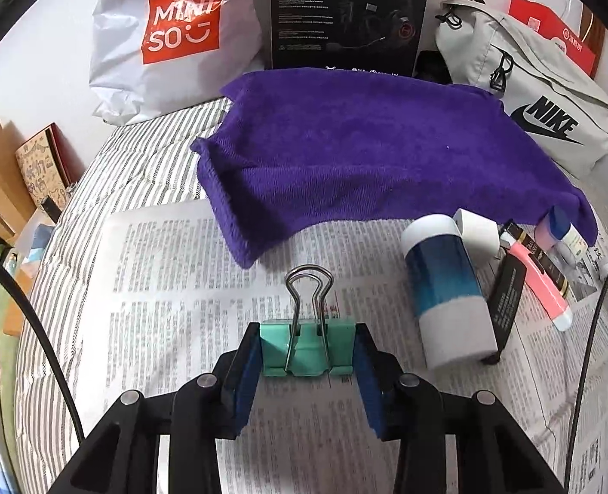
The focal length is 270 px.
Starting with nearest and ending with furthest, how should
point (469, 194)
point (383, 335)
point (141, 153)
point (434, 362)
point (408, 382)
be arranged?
point (408, 382) < point (434, 362) < point (383, 335) < point (469, 194) < point (141, 153)

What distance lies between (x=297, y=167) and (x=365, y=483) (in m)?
0.159

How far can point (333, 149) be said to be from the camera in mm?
205

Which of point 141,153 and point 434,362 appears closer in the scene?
point 434,362

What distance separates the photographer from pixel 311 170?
13.9 centimetres

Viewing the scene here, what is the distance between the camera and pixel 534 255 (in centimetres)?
14.1

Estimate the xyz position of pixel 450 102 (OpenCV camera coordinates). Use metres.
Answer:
(0.192, -0.196, 0.272)

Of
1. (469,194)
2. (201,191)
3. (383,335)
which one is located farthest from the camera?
(201,191)

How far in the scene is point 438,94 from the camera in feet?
0.882

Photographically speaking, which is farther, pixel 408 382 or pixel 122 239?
pixel 122 239

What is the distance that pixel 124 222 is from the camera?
0.164m

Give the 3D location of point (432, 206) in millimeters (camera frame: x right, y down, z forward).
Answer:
(83, -27, 155)

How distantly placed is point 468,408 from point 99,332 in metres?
0.182

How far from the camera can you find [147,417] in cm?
5.7

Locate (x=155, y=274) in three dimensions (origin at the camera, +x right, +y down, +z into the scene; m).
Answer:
(-0.090, 0.015, 0.140)

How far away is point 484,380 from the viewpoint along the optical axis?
103mm

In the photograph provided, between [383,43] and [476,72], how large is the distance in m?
0.140

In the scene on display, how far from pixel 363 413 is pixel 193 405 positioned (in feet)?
0.251

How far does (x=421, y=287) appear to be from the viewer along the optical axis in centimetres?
10.5

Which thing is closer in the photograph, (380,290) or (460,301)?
(460,301)

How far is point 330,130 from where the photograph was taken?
0.739ft

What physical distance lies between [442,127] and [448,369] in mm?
258

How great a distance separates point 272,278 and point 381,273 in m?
0.061
